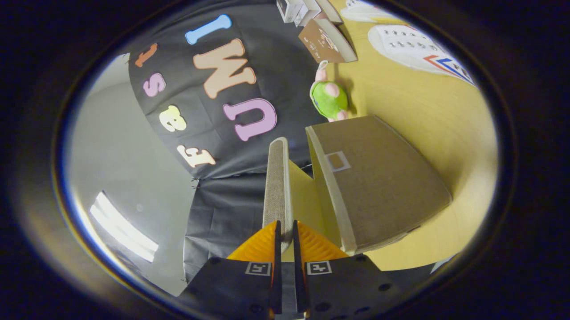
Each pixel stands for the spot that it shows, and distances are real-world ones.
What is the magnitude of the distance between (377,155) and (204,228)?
1.251m

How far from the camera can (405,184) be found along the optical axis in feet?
0.436

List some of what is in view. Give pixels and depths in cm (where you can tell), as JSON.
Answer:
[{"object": "brown book-like carton", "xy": [327, 41]}, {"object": "wooden table", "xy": [427, 115]}, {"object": "brown fabric storage box", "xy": [383, 186], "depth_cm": 14.3}]

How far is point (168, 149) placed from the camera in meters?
1.021

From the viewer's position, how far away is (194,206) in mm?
1109

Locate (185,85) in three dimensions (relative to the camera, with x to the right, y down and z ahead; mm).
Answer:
(-639, -576, 595)

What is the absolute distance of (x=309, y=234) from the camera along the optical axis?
0.114 m

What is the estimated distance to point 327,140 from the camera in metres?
0.237

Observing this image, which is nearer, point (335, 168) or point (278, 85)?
point (335, 168)

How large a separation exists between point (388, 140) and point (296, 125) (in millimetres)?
750

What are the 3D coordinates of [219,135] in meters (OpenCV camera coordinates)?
(-0.491, -0.249, 0.942)

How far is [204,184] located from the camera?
1.258 metres

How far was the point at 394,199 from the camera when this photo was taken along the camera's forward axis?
12.6cm

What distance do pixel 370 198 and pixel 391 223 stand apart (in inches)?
1.64

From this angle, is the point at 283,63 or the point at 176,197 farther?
the point at 176,197

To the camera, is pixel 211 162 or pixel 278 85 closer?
pixel 278 85

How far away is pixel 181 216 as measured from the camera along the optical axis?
1.121 meters

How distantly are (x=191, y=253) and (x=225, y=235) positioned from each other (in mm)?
479
